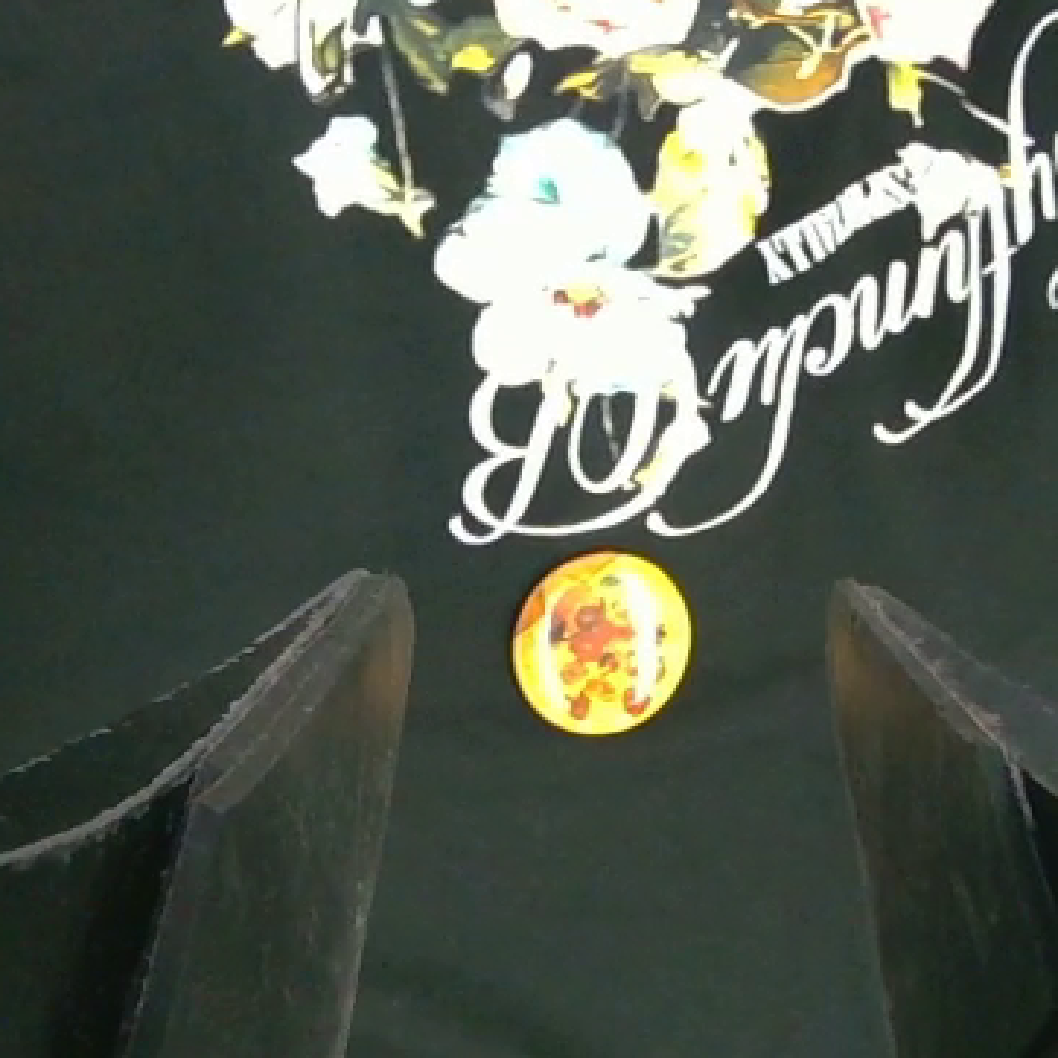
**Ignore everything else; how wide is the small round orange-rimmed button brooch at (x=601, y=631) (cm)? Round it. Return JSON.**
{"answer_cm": 4}

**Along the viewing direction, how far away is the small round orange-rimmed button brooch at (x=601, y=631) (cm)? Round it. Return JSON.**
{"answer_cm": 27}

